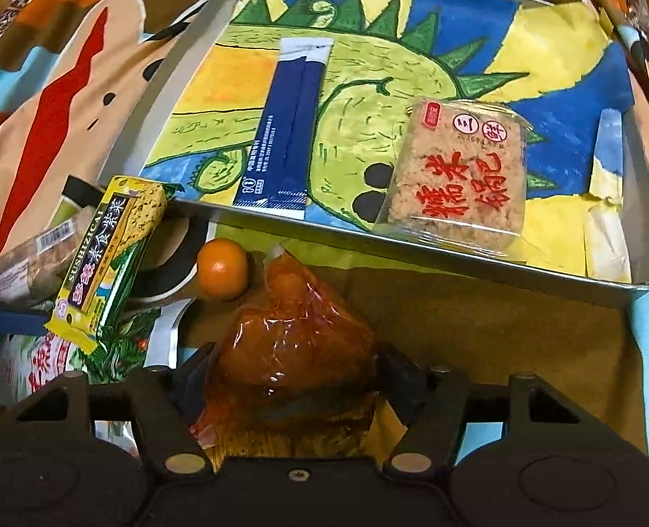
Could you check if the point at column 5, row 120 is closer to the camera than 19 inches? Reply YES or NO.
YES.
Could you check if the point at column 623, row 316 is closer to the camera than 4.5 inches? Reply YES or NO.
NO.
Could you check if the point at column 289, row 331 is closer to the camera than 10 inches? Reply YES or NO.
YES.
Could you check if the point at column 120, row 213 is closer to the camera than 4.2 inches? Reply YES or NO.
NO.
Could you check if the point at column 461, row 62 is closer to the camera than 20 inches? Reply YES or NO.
YES.
